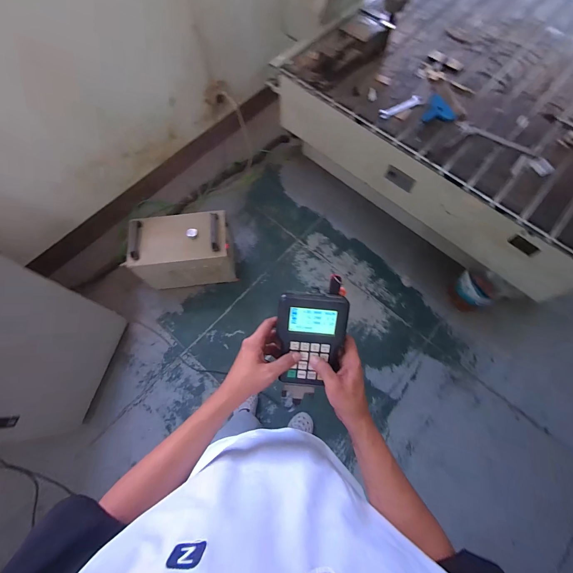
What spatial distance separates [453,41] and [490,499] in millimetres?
2147

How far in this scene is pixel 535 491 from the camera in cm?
139.9

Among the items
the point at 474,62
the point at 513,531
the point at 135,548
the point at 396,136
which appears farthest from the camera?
the point at 513,531

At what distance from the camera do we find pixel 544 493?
138.9cm

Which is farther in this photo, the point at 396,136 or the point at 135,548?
the point at 396,136

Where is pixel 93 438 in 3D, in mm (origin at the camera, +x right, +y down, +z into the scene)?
(-904, 713, 1364)

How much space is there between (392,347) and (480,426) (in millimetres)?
554

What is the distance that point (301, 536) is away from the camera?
0.274 metres

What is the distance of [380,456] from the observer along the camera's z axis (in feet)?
1.384

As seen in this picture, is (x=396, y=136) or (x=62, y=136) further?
(x=62, y=136)

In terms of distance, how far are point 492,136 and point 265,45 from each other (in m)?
1.347

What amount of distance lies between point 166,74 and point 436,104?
1.283 m

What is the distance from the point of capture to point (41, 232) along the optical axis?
1574 millimetres

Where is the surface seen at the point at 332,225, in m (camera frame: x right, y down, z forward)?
(0.301, -0.398, 1.901)

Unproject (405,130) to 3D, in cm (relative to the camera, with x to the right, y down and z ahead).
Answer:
(43.5, -57.3, 106.9)

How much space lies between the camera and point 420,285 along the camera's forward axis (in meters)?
1.702

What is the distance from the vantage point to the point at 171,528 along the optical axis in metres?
0.262

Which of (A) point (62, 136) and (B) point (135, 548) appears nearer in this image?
(B) point (135, 548)

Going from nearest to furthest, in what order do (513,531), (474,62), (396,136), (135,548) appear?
(135,548) → (396,136) → (474,62) → (513,531)

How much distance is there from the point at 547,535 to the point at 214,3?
9.657 feet

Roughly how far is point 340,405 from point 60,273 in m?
1.891

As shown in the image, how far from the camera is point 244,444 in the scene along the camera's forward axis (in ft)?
1.554

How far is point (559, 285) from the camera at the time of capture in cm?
103.8
